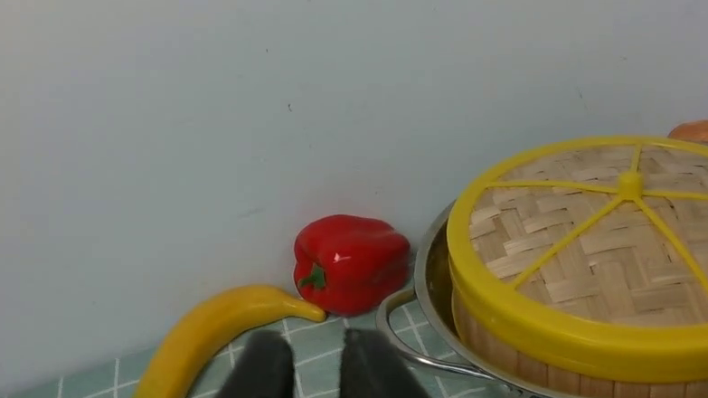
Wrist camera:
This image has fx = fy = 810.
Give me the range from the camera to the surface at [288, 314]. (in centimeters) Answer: Approximately 66.5 centimeters.
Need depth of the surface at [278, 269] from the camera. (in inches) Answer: Approximately 26.9 inches.
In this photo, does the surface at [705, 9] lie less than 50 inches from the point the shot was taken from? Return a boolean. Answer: True
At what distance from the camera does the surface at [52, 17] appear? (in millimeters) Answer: Close to 535 millimeters.
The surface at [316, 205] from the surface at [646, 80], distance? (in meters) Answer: The distance is about 0.284 meters.
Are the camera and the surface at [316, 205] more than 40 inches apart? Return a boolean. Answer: False
